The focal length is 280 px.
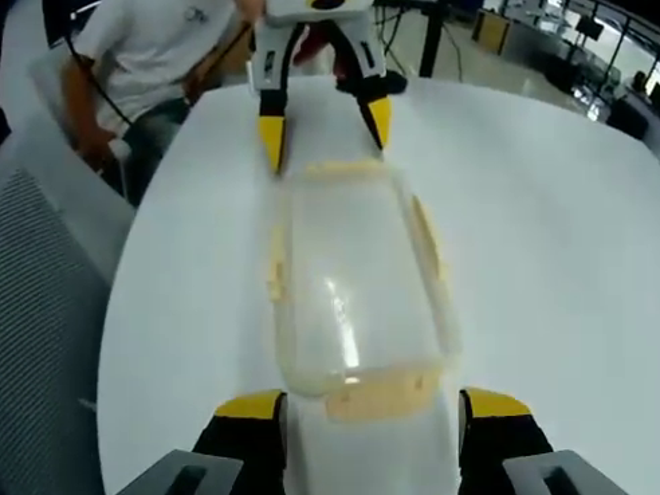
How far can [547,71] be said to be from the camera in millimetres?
2762

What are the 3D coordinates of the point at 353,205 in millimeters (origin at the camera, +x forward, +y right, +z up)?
(231, 19, 34)

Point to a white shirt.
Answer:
(156, 42)

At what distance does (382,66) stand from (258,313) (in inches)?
8.62

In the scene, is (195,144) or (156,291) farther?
(195,144)

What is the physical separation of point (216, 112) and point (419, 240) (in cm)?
32.6

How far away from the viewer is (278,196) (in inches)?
9.45

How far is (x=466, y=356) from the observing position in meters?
0.16

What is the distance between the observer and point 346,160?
0.27 meters

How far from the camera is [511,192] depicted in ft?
0.80

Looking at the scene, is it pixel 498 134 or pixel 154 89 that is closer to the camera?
pixel 498 134

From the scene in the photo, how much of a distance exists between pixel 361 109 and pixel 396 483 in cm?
28.2

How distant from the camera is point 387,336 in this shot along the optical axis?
168mm

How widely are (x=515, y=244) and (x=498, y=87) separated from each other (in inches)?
119.48

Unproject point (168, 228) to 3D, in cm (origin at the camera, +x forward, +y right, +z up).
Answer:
(22.5, -14.6, 1.8)

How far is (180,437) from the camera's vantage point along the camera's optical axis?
0.13 metres

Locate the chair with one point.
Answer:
[18, 332]

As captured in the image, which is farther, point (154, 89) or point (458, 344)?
point (154, 89)

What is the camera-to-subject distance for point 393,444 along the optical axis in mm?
130
